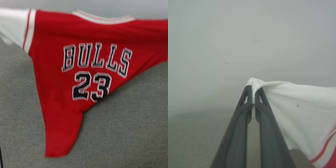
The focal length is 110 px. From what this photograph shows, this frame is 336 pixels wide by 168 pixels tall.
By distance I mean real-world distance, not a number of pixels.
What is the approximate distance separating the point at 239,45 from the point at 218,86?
0.207 m

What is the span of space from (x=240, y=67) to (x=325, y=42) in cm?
35.5

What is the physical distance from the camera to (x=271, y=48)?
1.437ft

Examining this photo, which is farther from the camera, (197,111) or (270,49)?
(197,111)

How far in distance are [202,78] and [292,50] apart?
393 mm

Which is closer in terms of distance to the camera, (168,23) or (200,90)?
(168,23)

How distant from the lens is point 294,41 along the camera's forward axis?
42.4cm

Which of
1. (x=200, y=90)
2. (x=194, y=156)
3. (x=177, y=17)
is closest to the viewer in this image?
(x=194, y=156)

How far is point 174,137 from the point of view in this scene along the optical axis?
34.8 cm

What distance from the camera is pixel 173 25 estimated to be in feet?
1.272

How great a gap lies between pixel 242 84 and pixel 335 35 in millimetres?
429

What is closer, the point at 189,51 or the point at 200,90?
the point at 189,51

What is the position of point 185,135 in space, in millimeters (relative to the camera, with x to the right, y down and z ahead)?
(-204, 158, 355)

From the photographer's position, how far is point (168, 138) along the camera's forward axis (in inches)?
13.62

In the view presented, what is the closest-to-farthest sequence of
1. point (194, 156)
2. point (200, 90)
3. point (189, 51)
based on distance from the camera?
point (194, 156), point (189, 51), point (200, 90)

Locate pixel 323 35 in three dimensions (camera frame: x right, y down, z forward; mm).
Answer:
(273, -186, 415)

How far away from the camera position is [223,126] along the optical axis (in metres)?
0.390

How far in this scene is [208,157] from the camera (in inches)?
11.84

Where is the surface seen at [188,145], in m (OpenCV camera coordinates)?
(-0.180, 0.174, 0.328)

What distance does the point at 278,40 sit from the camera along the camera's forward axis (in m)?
0.422

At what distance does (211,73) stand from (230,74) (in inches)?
3.12

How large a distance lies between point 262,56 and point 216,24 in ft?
0.659

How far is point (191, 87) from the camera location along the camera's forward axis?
52.5 centimetres
